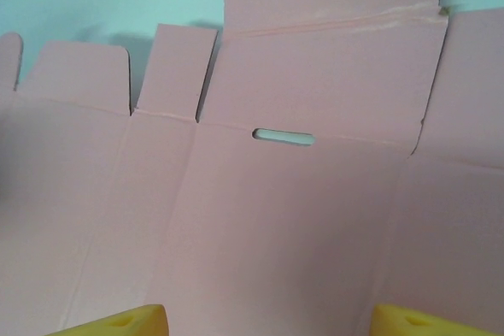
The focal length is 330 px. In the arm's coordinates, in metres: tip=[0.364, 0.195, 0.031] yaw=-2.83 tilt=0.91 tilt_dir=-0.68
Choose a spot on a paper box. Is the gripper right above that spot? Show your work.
Paper box: at (268, 244)
Spot straight below the gripper: (298, 314)
Error right in the picture ≈ -0.010 m
Error up in the picture ≈ 0.022 m
Picture right, in the arm's axes = (cos(yaw), sin(yaw)) = (cos(-2.83), sin(-2.83)) = (-0.952, -0.307)
Picture up, in the arm's axes = (-sin(yaw), cos(yaw)) = (0.307, -0.952)
Move = error right × picture right + error up × picture up = -0.010 × (-0.952, -0.307) + 0.022 × (0.307, -0.952) = (0.016, -0.018) m
Goal = tip + move = (0.364, 0.195) + (0.016, -0.018) = (0.380, 0.177) m
Distance to move = √(0.016² + (-0.018)²) = 0.024 m
Lined up (within 0.02 m)? 0.024 ≥ 0.02, so no
